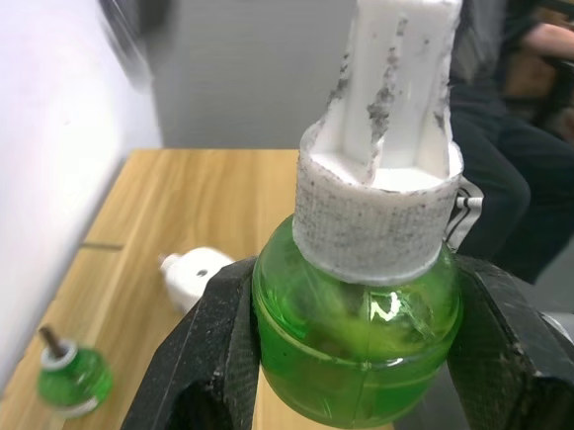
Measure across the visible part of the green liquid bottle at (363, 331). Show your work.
True size ≈ 3.7 cm
Edge pixels: (254, 310), (448, 348)
Size in the image = sqrt((448 - 254)^2 + (348 - 310)^2) = 198 px
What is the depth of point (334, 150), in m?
0.060
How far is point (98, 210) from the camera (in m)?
0.479
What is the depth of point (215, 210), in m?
0.473
